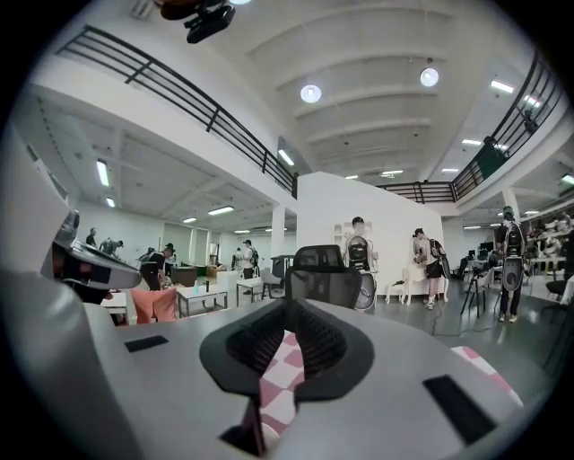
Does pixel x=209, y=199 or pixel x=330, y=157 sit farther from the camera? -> pixel x=330, y=157
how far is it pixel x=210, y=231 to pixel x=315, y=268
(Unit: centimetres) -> 693 cm
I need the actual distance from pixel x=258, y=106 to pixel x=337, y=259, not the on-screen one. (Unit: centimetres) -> 464 cm
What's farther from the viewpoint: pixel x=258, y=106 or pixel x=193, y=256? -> pixel x=193, y=256
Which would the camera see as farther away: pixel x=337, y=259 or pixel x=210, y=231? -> pixel x=210, y=231
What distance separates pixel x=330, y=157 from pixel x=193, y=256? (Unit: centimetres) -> 884 cm
